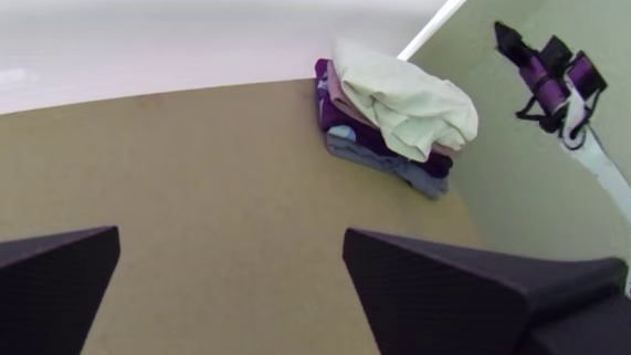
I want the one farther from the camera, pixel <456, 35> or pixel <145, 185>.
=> Pixel <456, 35>.
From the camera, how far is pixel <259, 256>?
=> 50.4 cm.
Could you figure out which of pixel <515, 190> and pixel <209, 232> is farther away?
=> Pixel <515, 190>.
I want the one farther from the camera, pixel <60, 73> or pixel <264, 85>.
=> Pixel <264, 85>.
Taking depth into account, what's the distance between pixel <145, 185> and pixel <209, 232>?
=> 10.4 cm.
